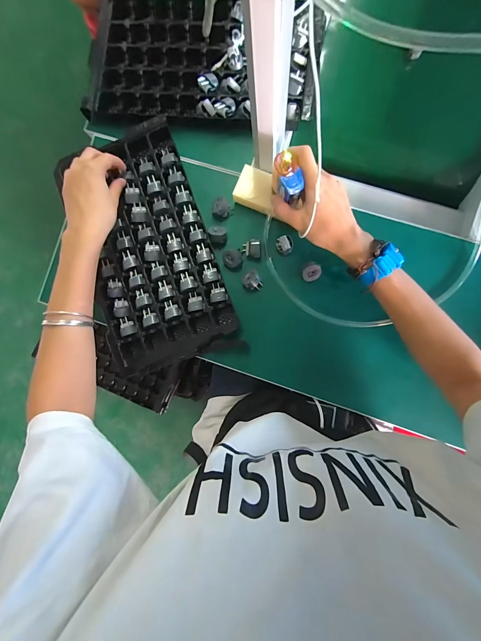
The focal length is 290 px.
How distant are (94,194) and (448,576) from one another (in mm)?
501

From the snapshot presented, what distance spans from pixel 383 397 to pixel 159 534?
0.345 meters

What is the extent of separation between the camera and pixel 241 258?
0.450m

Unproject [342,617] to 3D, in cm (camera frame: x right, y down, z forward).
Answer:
(5.9, 17.3, 16.5)

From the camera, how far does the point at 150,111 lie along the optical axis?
0.467m

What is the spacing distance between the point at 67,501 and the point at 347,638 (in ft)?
0.714

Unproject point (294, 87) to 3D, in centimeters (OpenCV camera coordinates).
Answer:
(8.0, -34.1, 41.8)

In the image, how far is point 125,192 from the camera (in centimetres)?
45.2

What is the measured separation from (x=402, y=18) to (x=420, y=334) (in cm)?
52.4

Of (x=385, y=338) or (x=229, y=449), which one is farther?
(x=385, y=338)

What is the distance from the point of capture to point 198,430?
55.9 cm

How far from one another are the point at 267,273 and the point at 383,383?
23.9 cm

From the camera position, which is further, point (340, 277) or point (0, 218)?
point (0, 218)

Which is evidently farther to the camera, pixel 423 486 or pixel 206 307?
pixel 206 307

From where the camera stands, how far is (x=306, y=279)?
0.434m

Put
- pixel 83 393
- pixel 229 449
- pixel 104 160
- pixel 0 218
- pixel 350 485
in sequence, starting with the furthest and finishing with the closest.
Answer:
pixel 0 218, pixel 104 160, pixel 83 393, pixel 229 449, pixel 350 485

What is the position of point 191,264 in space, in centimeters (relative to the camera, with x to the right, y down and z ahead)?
(-7.5, -8.5, 43.9)

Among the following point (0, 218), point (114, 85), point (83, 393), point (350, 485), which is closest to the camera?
point (350, 485)

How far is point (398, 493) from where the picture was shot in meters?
0.245

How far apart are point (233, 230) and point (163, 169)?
0.141 m

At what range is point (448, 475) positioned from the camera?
0.897 ft

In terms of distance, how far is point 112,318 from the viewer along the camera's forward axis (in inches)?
17.83

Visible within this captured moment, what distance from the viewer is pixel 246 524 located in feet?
0.750
